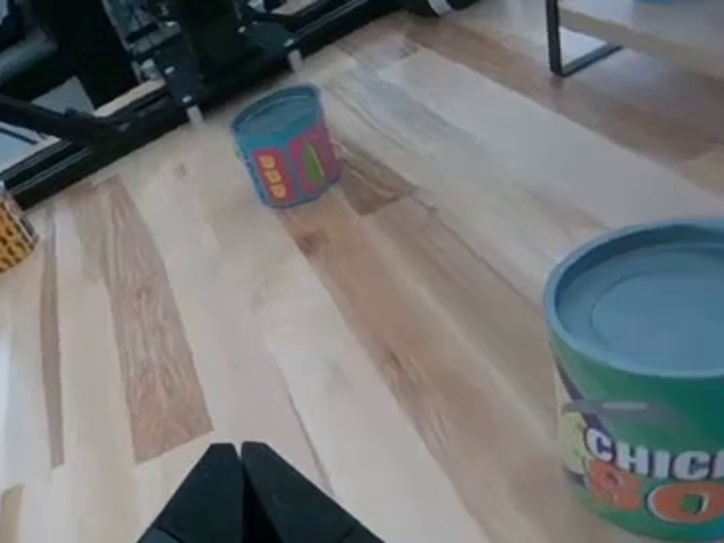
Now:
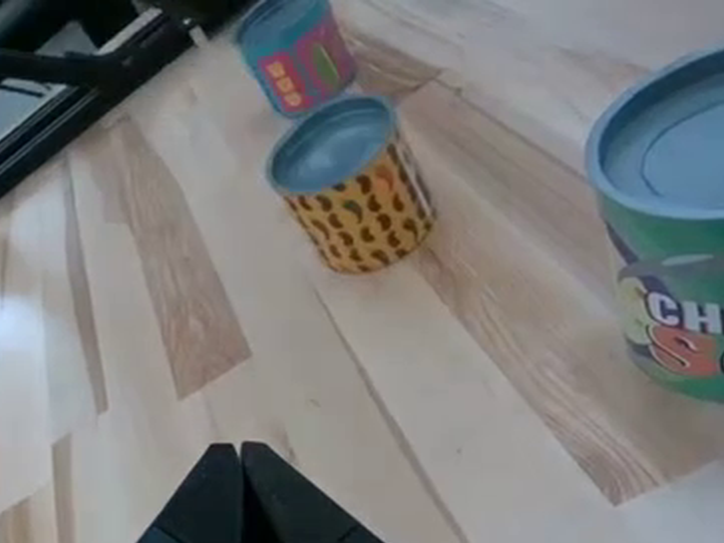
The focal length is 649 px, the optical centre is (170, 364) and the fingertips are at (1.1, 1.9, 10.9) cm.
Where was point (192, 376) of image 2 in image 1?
[152, 442]
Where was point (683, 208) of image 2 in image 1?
[625, 359]
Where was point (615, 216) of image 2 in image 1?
[564, 354]
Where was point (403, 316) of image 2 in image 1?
[363, 415]
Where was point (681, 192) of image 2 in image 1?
[624, 344]
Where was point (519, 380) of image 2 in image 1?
[464, 490]
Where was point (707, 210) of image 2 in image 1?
[646, 365]
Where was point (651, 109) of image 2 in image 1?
[604, 263]
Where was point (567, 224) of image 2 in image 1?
[519, 352]
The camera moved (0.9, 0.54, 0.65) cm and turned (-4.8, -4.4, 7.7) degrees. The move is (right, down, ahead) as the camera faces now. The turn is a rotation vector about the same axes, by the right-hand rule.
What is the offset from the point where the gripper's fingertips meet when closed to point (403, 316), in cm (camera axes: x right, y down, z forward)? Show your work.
Match in image 1: (363, 415)
Lens distortion: small, but the parallax is too slight for a reliable depth
Depth ≈ 28.9 cm
Right of the camera = (x − centre x) × depth ÷ focal length = (403 − 170) × 28.9 ÷ 649 = 10.4 cm
Down from the camera = (y − centre y) × depth ÷ focal length = (316 − 364) × 28.9 ÷ 649 = -2.1 cm
Offset = (right, down, depth) − fingertips = (10.4, -2.1, 28.9) − (1.1, 1.9, 10.9) = (9.3, -4.0, 18.0) cm
Between the fingers? no
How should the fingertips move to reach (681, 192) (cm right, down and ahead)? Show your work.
Match in image 1: (624, 344)
Lens distortion: small
With the camera's turn undone = (624, 344) rotated by (4.8, 4.4, -7.7) degrees = (697, 218)
Disparity in y = 218 − 192 = 26 px
Pixels from centre = 218 − 364 = -146 px
Depth = (focal length × move down − pixels from centre × move ahead) ÷ disparity = (649 × 0.54 − (-146) × 0.65) ÷ 26 = (350.46 − (-94.9)) ÷ 26 = 445.36 ÷ 26 = 17.1 cm
Right of the camera ≈ 13.7 cm
Down from the camera ≈ -4.6 cm
Offset = (right, down, depth) − fingertips = (13.7, -4.6, 17.1) − (1.1, 1.9, 10.9) = (12.6, -6.5, 6.2) cm
Between the fingers? no
